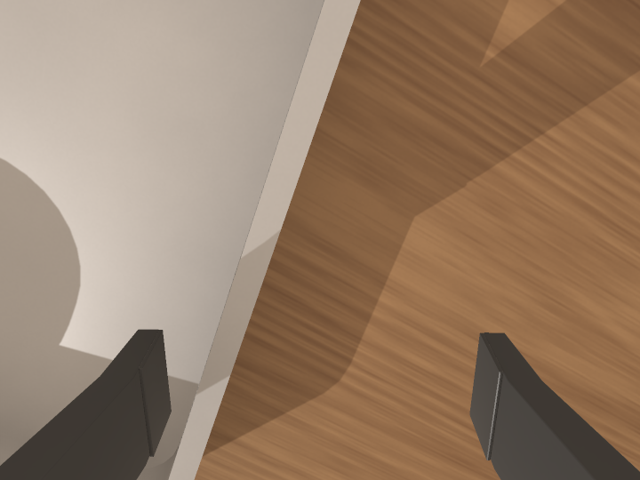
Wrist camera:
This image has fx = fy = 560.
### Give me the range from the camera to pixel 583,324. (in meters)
0.164

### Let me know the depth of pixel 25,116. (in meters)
0.137

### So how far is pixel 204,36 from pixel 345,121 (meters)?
0.039

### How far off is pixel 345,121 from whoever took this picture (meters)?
0.141

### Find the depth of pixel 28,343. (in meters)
0.160

